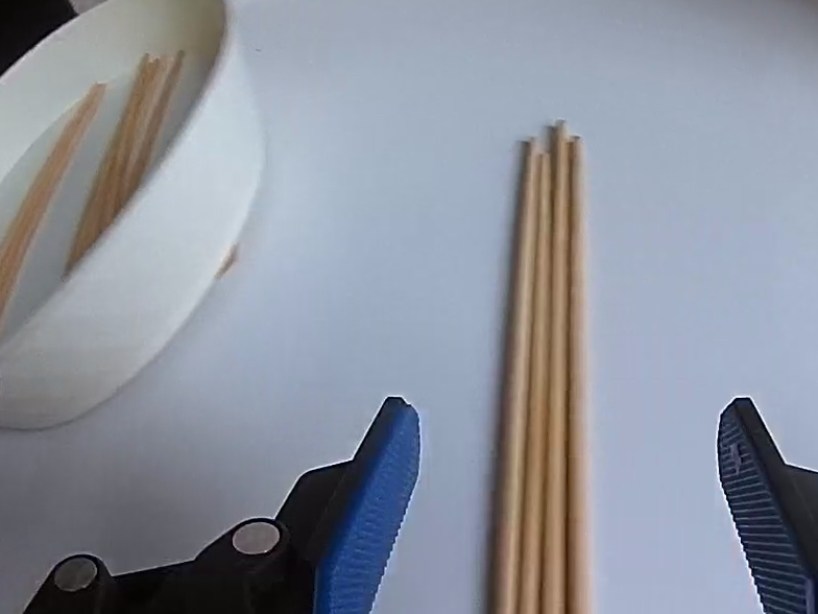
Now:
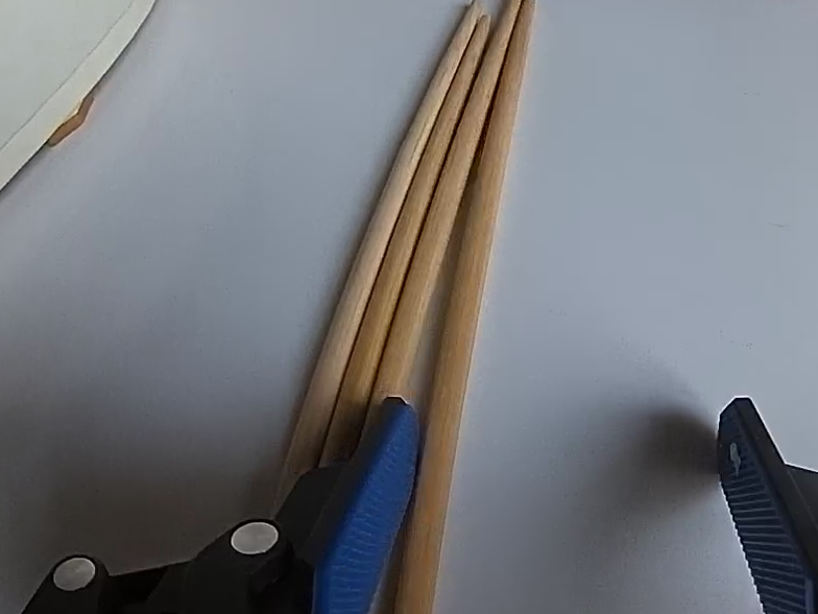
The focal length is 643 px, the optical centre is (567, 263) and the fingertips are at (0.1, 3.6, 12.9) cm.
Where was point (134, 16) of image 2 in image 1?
[255, 168]
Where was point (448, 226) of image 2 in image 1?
[562, 329]
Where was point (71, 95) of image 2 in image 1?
[225, 241]
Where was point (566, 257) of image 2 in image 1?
[641, 338]
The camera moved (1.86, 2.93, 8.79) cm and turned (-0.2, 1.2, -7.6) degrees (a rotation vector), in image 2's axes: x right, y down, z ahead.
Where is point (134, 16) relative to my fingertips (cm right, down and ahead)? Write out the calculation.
Match in image 1: (255, 168)
Lens distortion: too large to triangulate
Depth by eye ~ 19.9 cm
Right of the camera ~ -17.3 cm
Down from the camera ~ -9.8 cm
From the fingertips = (right, down, depth) - fingertips = (-17.3, -9.8, 19.9) - (0.1, 3.6, 12.9) = (-17.4, -13.4, 7.0) cm
Between the fingers? no
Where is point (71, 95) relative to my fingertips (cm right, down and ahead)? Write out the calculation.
Match in image 1: (225, 241)
Lens distortion: too large to triangulate
Depth by eye ~ 17.5 cm
Right of the camera ~ -17.9 cm
Down from the camera ~ -6.1 cm
From the fingertips = (right, down, depth) - fingertips = (-17.9, -6.1, 17.5) - (0.1, 3.6, 12.9) = (-18.0, -9.7, 4.6) cm
Between the fingers? no
